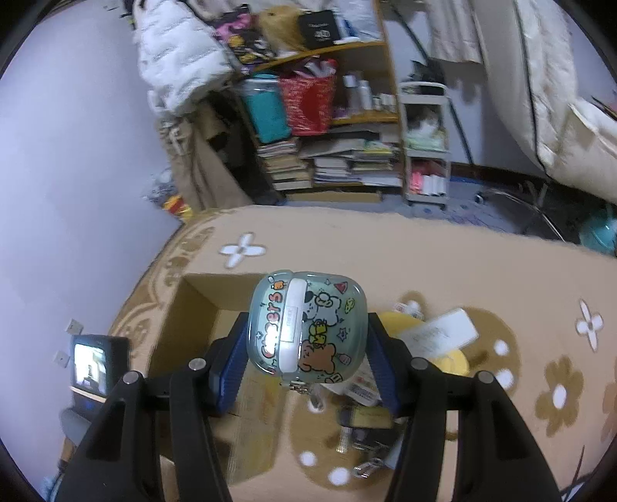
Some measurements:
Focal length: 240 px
### What's the spatial distance between the surface at (340, 301) and the cartoon-printed earbud case located at (306, 324)? A rough figure will do.
2 cm.

### How big is the depth gap between the surface at (459, 188) and the cartoon-printed earbud case located at (306, 324)? A rough figure will do.
93 cm.

### Work out how far the surface at (389, 199) is from the camera's viewpoint. A rough figure will do.
109 cm.

### Which sits closer to the camera, the surface at (243, 215) or the surface at (226, 82), in this frame?
The surface at (243, 215).

### does the camera sit more than 260 cm from the surface at (286, 156)
Write 1 for yes and 0 for no.
0

### How far does the surface at (167, 255) lie from the point of view of this shot? A rough figure will do.
57 cm.

### What depth does the camera see the surface at (340, 301) at? A rough figure will do.
10 cm.

